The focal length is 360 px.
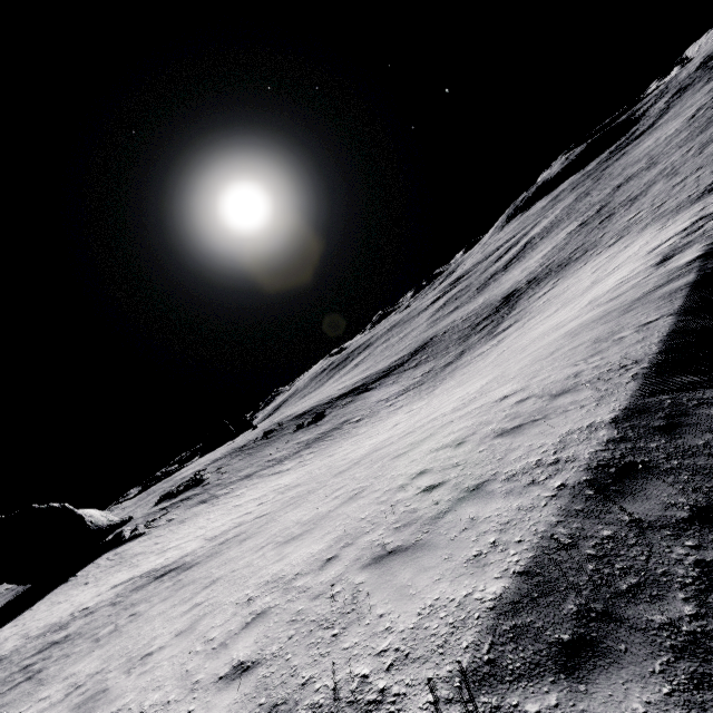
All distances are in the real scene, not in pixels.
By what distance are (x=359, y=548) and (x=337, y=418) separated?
34419 millimetres

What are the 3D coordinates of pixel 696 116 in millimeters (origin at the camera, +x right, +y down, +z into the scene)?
(50867, -35882, 53281)

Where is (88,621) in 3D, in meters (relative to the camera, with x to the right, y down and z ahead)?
(-9.23, 9.11, 12.28)

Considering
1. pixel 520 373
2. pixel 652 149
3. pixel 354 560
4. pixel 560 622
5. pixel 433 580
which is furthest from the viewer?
pixel 652 149

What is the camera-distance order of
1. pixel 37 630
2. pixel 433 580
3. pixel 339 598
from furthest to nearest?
1. pixel 37 630
2. pixel 339 598
3. pixel 433 580

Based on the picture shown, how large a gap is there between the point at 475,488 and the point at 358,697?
364 cm

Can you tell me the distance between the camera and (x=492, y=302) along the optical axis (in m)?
47.3

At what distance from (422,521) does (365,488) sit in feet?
12.1

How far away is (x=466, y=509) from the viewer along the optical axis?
18.6 ft

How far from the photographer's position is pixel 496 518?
5.04 metres

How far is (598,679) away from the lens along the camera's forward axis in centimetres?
282

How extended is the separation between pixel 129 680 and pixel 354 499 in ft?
17.0

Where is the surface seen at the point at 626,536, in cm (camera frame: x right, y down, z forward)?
(300, 200, 396)

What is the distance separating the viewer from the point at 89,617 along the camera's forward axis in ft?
41.5

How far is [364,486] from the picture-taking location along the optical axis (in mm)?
9789

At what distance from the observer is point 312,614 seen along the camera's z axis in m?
4.98

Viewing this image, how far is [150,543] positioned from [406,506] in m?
22.1

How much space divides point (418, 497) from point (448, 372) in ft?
84.3

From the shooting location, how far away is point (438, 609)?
3.91 m

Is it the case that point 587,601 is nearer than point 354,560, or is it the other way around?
point 587,601

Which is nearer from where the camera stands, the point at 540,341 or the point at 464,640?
the point at 464,640

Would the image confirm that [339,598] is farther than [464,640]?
Yes

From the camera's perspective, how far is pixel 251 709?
388 cm
